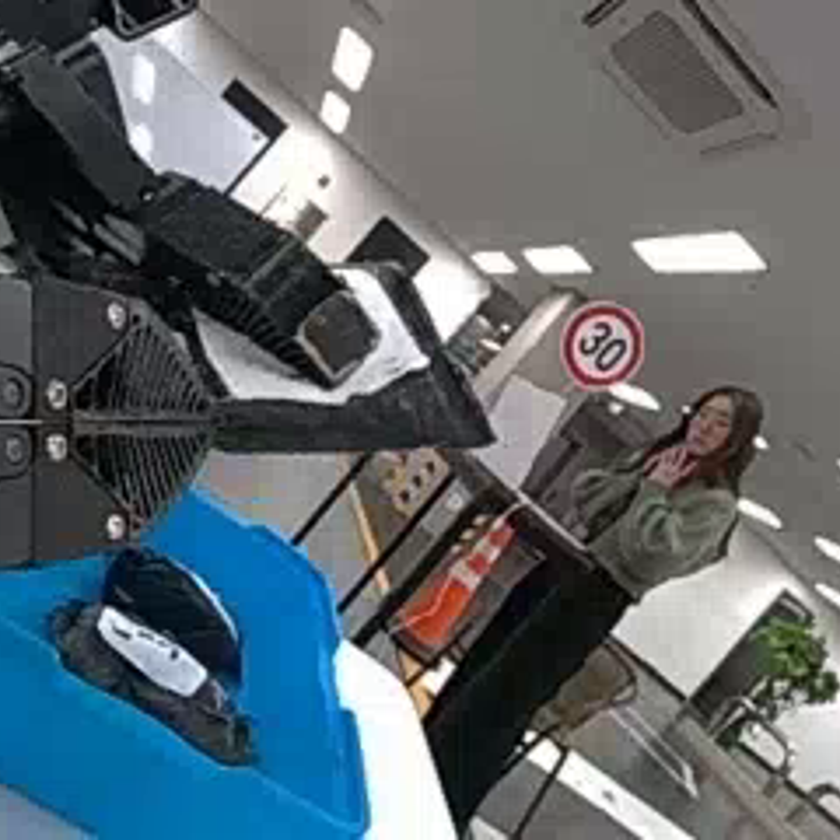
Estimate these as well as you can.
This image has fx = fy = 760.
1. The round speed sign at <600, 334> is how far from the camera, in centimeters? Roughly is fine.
371
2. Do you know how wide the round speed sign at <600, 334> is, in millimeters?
379
